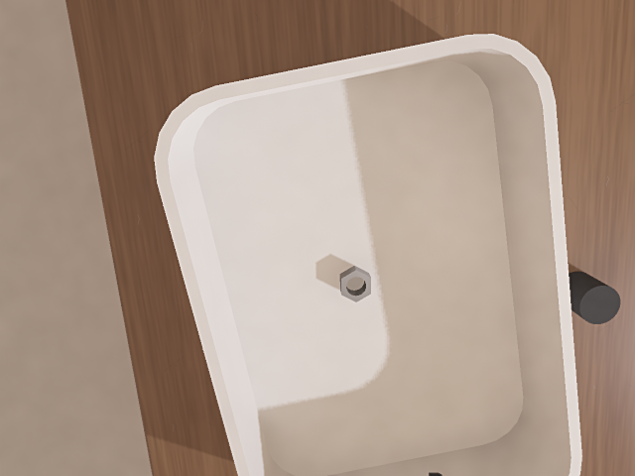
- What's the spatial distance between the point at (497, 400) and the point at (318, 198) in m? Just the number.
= 0.195
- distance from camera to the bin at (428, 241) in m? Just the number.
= 0.336
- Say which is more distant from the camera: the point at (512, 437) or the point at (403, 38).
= point at (512, 437)
